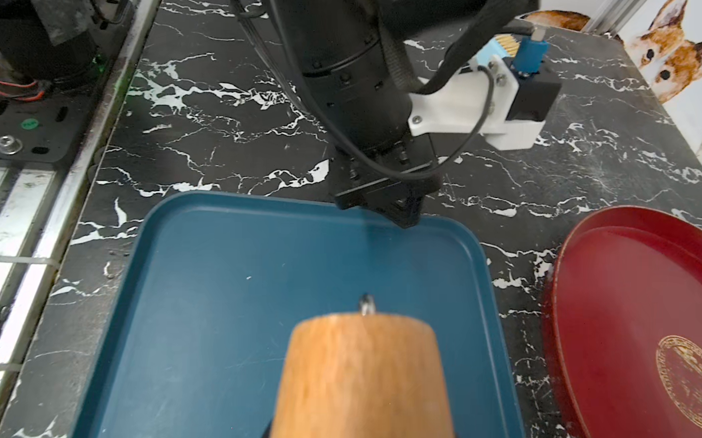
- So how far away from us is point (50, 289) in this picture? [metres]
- 0.231 m.
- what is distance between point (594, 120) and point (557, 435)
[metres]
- 0.383 m.
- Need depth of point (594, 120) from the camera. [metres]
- 0.444 m.
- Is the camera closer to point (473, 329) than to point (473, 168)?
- Yes.
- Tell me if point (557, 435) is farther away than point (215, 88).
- No.
